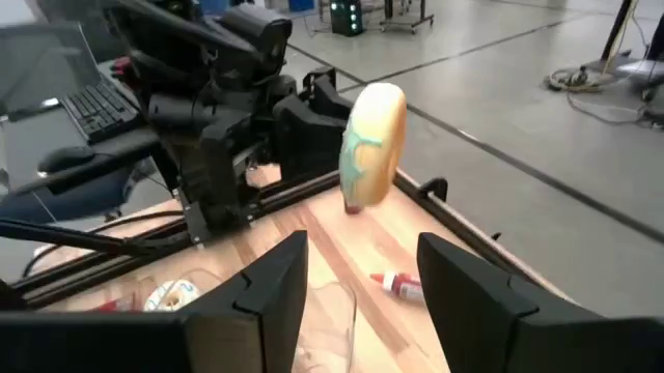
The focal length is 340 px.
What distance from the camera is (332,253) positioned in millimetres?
616

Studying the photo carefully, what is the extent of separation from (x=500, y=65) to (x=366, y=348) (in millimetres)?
3969

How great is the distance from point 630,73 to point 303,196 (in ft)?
11.778

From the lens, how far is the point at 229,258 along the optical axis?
2.062 ft

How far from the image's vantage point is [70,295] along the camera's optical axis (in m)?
0.590

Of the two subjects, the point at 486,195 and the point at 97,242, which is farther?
the point at 486,195

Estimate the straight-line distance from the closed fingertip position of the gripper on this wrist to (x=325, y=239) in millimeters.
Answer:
541

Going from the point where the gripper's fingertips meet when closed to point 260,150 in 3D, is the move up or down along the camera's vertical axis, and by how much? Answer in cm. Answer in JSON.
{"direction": "up", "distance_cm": 4.5}

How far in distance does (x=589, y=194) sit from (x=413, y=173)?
1036mm

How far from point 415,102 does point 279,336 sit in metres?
3.287

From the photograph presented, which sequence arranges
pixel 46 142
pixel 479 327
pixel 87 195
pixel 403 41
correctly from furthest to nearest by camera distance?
pixel 403 41 > pixel 87 195 > pixel 46 142 > pixel 479 327

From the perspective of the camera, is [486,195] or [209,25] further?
[486,195]

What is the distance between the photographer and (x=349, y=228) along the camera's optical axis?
660 mm

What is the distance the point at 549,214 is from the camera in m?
1.887

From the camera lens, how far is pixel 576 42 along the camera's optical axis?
392.7cm

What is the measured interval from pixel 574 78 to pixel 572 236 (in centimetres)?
212.5

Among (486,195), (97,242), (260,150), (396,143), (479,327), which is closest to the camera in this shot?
(479,327)

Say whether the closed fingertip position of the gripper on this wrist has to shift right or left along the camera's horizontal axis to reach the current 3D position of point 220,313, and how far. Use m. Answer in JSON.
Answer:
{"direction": "left", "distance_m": 0.030}

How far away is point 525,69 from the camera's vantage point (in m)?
3.489

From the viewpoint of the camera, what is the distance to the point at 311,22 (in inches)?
225.98

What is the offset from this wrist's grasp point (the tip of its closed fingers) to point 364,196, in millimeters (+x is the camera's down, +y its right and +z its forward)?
(-14, 9, 102)

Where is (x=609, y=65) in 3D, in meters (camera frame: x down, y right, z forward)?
(-1.143, 2.572, 3.103)

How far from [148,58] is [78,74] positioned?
1622mm

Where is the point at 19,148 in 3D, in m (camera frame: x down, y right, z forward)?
(-0.112, -0.875, 0.932)

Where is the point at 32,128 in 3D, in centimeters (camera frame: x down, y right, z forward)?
(-18.5, -93.3, 103.7)

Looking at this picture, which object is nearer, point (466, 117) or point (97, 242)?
point (97, 242)

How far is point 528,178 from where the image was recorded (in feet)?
7.055
